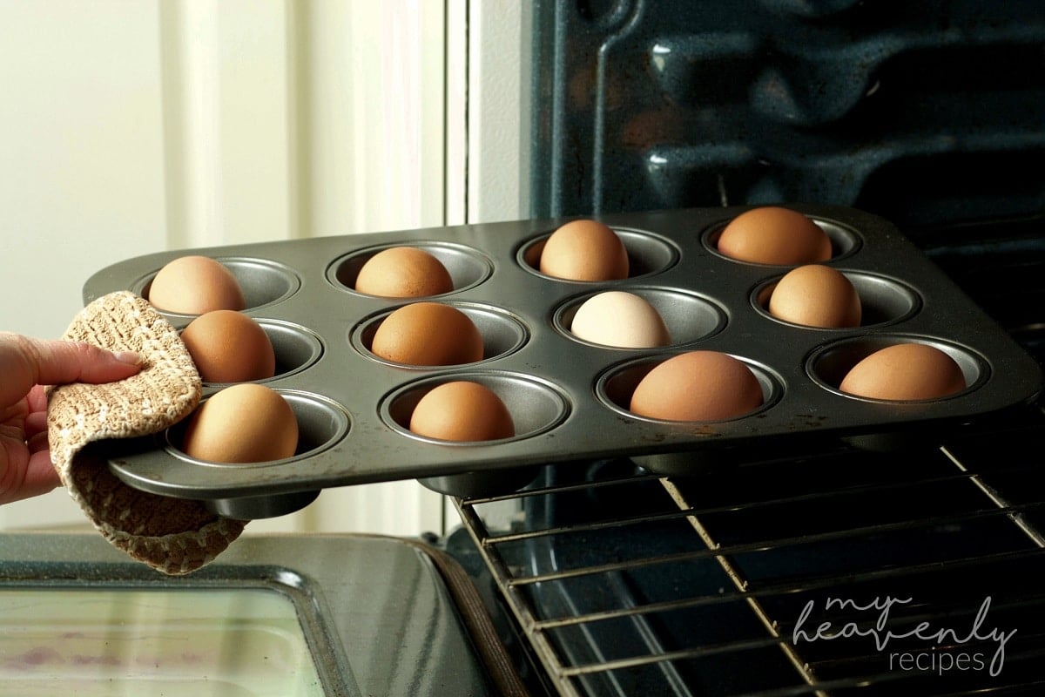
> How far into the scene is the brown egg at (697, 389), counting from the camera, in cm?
roughly 76.1 centimeters
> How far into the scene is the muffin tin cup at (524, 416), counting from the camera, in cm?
roughly 79.2 centimeters
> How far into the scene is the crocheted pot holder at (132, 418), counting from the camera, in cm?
roughly 72.1 centimeters
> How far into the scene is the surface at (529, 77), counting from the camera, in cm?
roughly 96.2 centimeters
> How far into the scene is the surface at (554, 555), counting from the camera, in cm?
roughly 98.5 centimeters
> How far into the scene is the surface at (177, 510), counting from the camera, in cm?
roughly 74.5 centimeters
